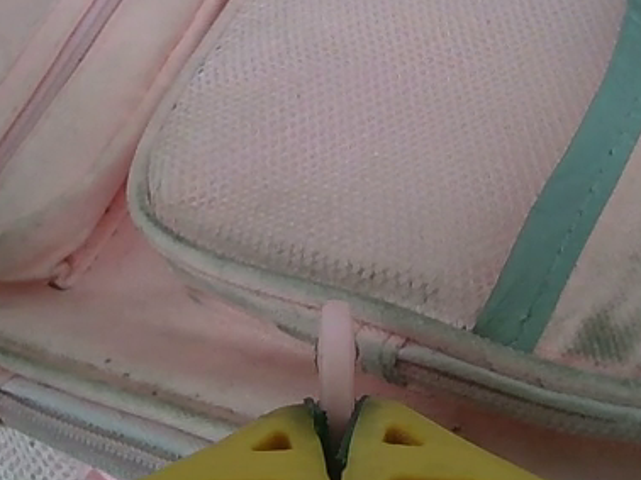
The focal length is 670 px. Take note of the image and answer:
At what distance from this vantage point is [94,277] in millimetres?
155

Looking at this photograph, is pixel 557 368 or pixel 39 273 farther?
pixel 39 273

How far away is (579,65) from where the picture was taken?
0.138 meters

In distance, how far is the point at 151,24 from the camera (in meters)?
0.175

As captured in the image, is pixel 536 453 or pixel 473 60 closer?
pixel 536 453

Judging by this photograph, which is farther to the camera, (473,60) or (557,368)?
(473,60)

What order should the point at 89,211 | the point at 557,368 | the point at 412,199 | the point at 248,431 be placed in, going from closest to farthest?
the point at 248,431, the point at 557,368, the point at 412,199, the point at 89,211

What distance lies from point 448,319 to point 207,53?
0.090m

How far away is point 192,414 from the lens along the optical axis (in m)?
0.126

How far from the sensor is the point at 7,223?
156mm

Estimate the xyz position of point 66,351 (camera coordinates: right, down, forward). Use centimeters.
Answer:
(-5.3, 2.3, 14.2)

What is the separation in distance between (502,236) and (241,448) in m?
0.065

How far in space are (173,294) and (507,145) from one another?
0.251 feet

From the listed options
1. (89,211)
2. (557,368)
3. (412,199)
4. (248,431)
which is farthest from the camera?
(89,211)

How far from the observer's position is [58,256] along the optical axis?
0.508ft

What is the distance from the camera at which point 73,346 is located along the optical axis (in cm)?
14.3

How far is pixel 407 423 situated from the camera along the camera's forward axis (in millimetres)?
85

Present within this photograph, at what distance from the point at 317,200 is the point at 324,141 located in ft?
0.044

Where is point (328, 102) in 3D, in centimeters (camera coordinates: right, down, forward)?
(0.2, -2.9, 13.9)

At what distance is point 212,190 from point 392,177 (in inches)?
1.40

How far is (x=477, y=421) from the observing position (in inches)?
4.55

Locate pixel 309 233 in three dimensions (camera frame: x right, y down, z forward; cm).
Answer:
(-0.2, -0.1, 12.7)

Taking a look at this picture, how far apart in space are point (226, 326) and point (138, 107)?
63 millimetres
